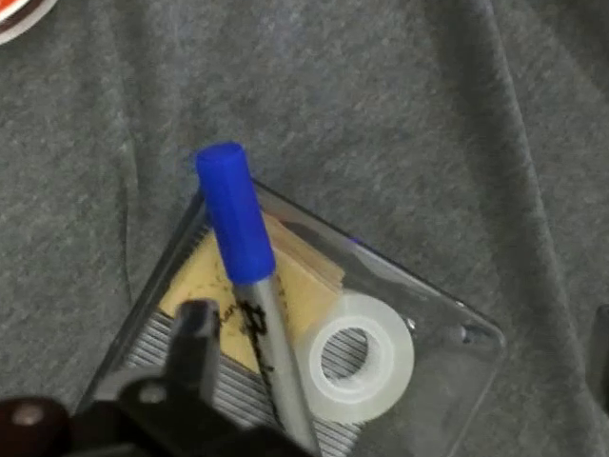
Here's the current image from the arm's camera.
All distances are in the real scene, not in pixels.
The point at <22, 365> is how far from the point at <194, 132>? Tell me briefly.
Around 11.6 centimetres, point to point.
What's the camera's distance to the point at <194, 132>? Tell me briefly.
28.3 centimetres from the camera.
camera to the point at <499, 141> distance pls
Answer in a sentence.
The point at <499, 141> sits about 30.5 centimetres away.
